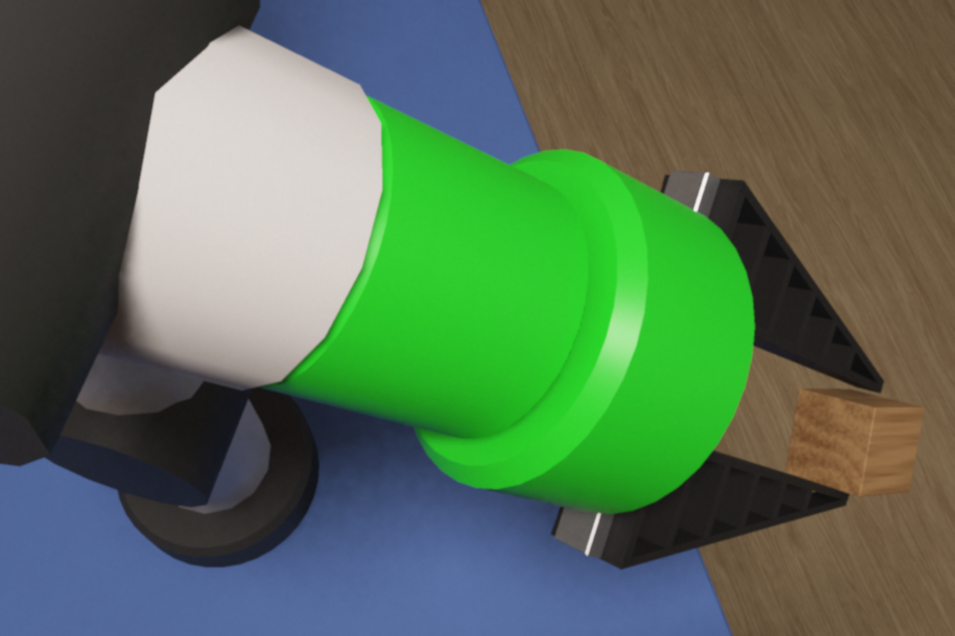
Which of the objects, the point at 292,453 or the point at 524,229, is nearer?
the point at 524,229

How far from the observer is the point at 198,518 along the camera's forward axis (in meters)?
0.58

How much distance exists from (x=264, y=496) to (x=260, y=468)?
0.058ft

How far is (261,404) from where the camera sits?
1.995 ft

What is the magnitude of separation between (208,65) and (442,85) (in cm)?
59.5

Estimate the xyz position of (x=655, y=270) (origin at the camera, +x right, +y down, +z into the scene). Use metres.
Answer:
(0.038, -0.010, 0.222)

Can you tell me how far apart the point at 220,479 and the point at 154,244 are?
39.8cm

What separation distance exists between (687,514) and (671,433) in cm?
7.1

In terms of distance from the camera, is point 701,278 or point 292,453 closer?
point 701,278

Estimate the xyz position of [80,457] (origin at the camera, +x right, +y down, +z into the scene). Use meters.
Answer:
(-0.177, 0.062, 0.467)

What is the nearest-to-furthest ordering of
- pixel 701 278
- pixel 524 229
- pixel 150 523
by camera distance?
1. pixel 524 229
2. pixel 701 278
3. pixel 150 523

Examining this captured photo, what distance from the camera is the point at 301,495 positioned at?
0.59 metres

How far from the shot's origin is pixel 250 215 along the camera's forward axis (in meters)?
0.17

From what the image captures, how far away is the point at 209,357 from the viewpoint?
186 mm

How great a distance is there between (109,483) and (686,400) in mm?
356

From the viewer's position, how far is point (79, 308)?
0.15 m

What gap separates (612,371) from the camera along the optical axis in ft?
0.71

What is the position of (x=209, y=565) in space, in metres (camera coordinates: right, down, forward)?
(-0.152, 0.141, 0.594)

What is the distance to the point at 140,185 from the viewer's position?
160 mm

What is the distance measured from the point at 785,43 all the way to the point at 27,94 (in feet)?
5.52

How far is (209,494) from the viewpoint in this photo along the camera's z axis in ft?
1.58

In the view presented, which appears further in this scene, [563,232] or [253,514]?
[253,514]

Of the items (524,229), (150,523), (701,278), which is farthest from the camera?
(150,523)
